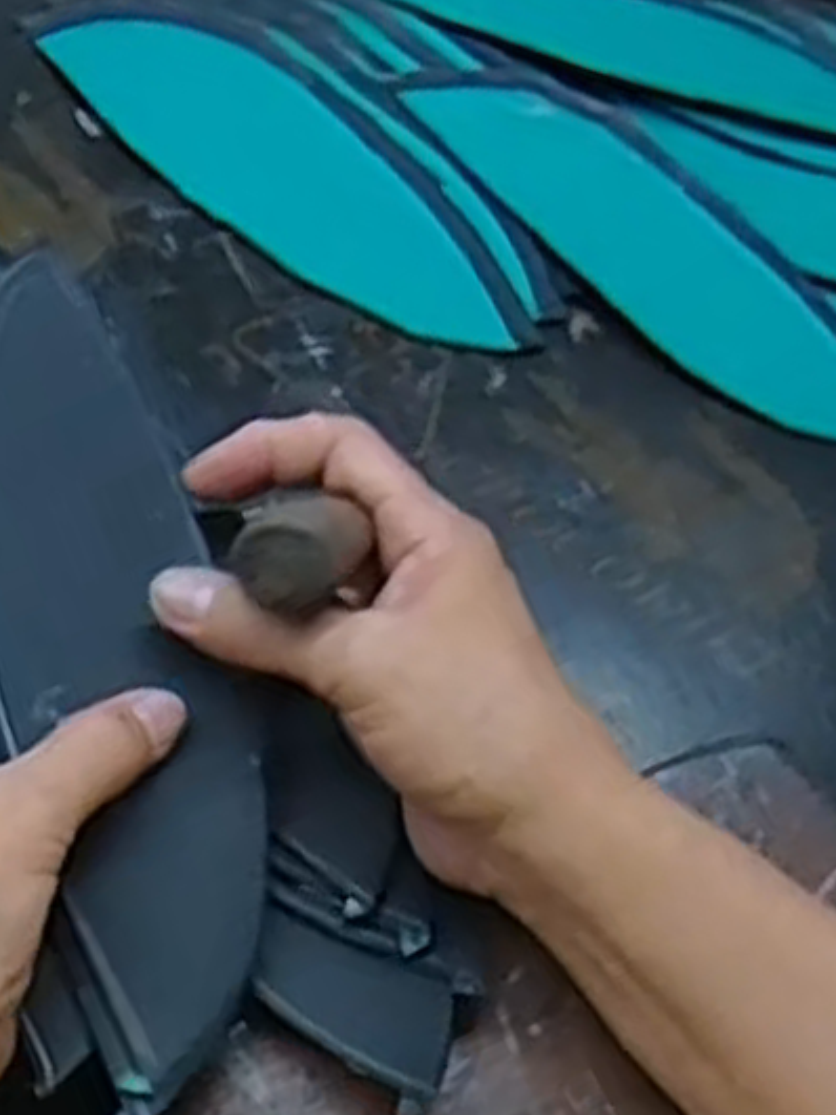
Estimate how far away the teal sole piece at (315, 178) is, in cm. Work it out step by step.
Edges: (87, 11), (527, 345)
Real size ≈ 19.5 cm
Size in the image = √((527 − 87)² + (345 − 11)²) = 552 px
Focal length ≈ 1560 px
Distance from the camera = focal length × real size / size in the image = 1560 × 19.5 / 552 = 55.1 cm
